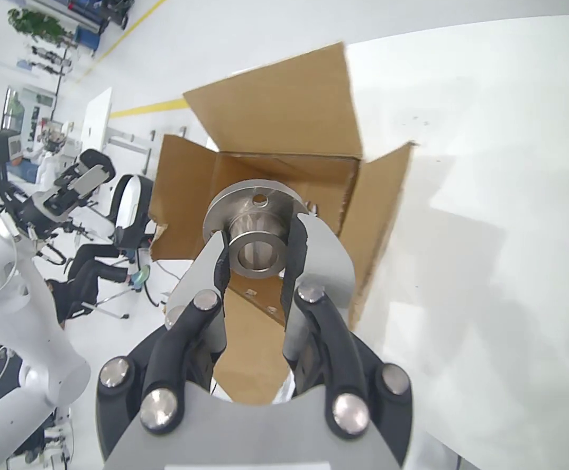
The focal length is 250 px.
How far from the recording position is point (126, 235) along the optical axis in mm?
2011

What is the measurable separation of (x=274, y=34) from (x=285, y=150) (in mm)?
1635

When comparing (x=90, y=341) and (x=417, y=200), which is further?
(x=90, y=341)

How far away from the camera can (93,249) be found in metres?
2.249

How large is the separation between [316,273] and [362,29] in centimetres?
150.3

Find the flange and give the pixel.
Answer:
(248,202)

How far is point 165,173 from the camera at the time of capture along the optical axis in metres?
0.416

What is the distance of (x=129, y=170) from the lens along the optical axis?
107.33 inches

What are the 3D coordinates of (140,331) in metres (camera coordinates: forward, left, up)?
(2.281, 1.390, -0.927)

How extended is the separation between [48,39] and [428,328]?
6.463 metres

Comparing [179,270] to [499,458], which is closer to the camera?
[499,458]

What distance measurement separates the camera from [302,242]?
0.110m

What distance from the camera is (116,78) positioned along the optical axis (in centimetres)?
338.3

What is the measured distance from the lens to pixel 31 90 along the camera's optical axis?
416.4 cm

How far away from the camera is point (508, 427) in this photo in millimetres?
307

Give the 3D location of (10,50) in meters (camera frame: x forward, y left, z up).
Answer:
(3.668, 4.963, 3.379)

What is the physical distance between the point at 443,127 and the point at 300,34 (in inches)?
56.17

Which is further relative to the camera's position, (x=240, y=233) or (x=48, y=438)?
(x=48, y=438)
